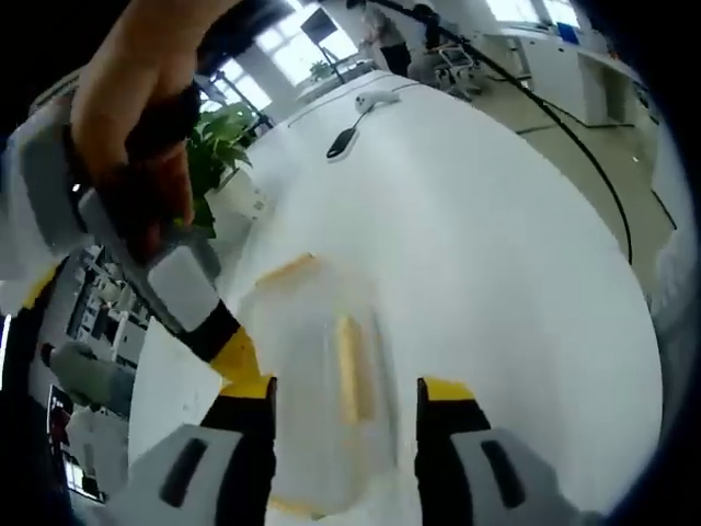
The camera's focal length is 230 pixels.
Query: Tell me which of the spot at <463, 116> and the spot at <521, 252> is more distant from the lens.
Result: the spot at <463, 116>
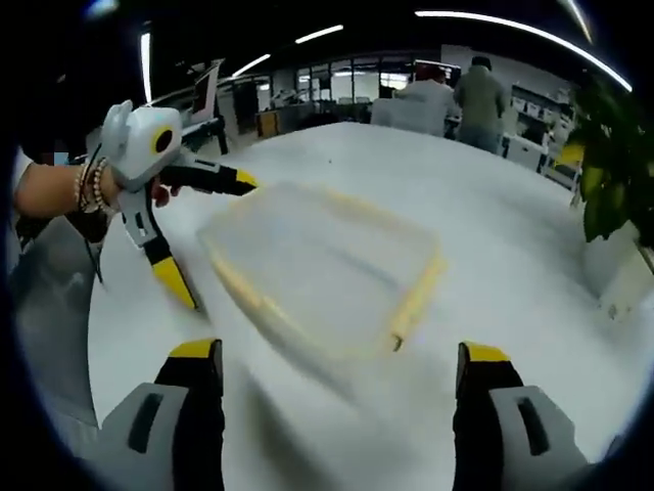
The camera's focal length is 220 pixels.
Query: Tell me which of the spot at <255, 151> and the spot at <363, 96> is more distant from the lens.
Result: the spot at <363, 96>
